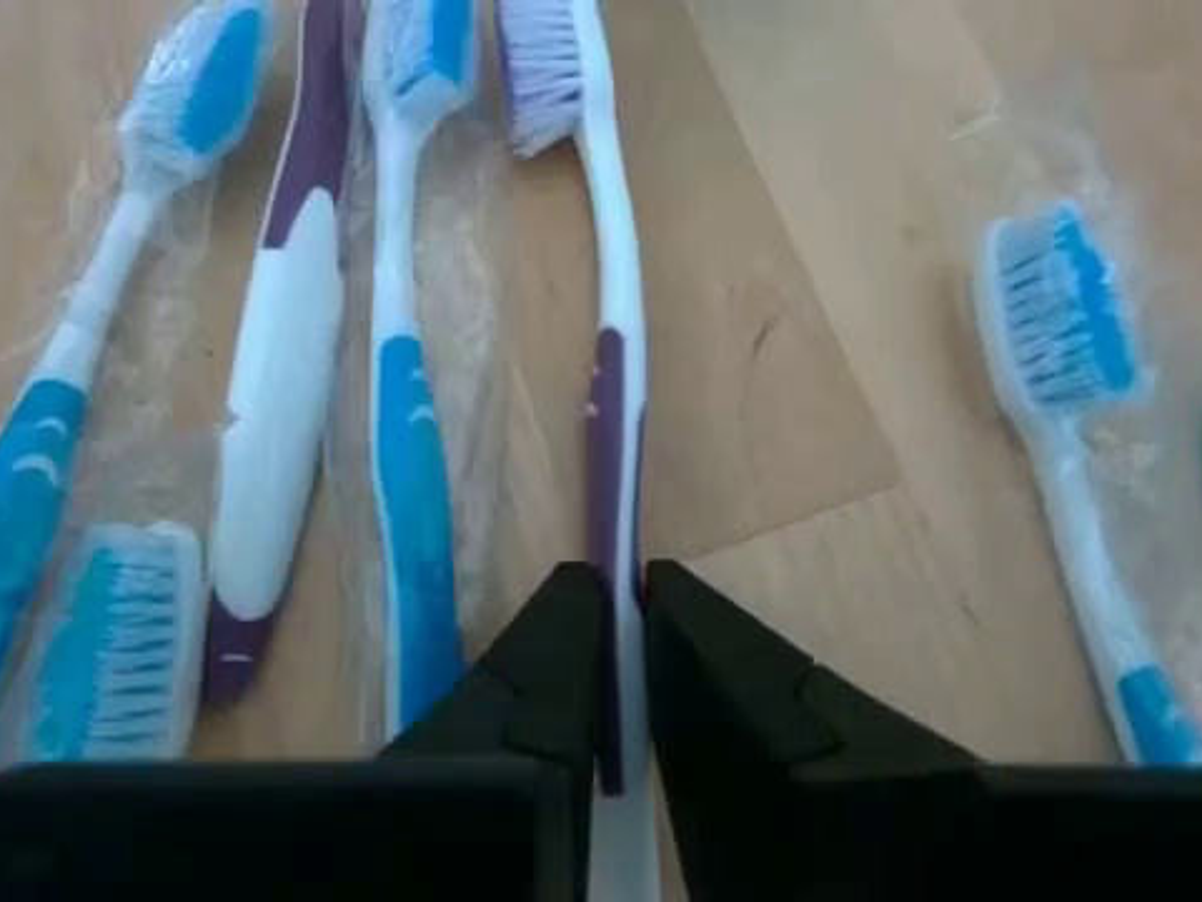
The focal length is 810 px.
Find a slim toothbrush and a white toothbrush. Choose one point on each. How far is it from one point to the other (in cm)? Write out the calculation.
Slim toothbrush: at (186, 116), depth ≈ 10.2 cm
White toothbrush: at (279, 389), depth ≈ 9.7 cm
Gap across the image ≈ 3.8 cm
Depth gap = 10.2 − 9.7 = 0.5 cm
Straight-line distance = √(gap across the image² + depth gap²) = √(3.8² + 0.5²) = 3.8 cm
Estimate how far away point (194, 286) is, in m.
0.103
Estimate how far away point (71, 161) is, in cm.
10.3
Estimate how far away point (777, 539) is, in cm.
9.9
